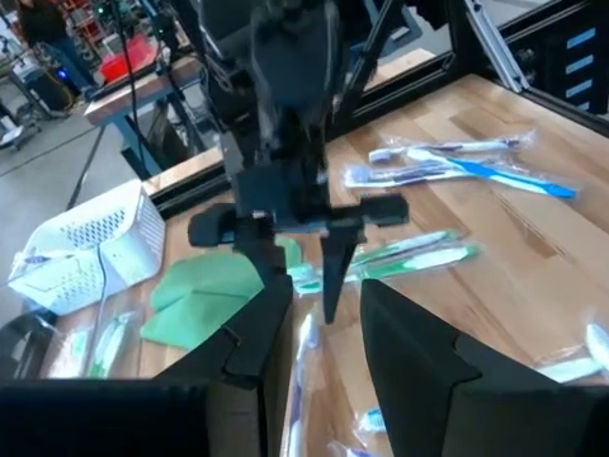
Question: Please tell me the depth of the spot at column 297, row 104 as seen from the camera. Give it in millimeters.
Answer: around 272 millimeters

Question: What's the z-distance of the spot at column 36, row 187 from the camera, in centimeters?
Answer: around 370.4 centimeters

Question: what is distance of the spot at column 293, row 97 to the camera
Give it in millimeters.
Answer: around 268 millimeters

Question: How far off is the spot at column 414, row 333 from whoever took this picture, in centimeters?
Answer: around 7.5 centimeters

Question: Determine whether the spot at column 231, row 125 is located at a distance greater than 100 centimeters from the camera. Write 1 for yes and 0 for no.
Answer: 0

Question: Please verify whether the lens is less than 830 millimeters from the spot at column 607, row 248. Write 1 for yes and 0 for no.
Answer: 1

